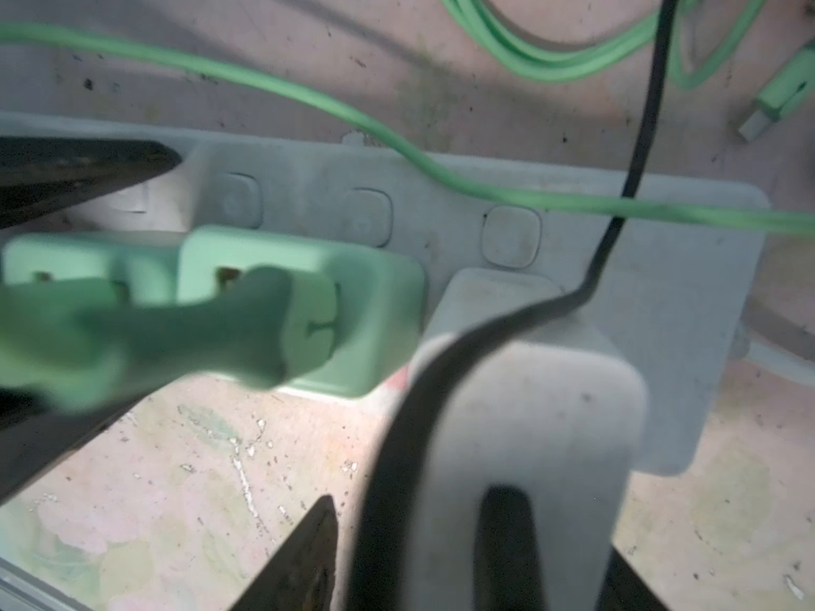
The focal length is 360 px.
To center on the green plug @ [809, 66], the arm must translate right.
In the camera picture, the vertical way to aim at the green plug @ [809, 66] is up.
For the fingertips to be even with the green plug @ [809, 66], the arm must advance 0.050 m.
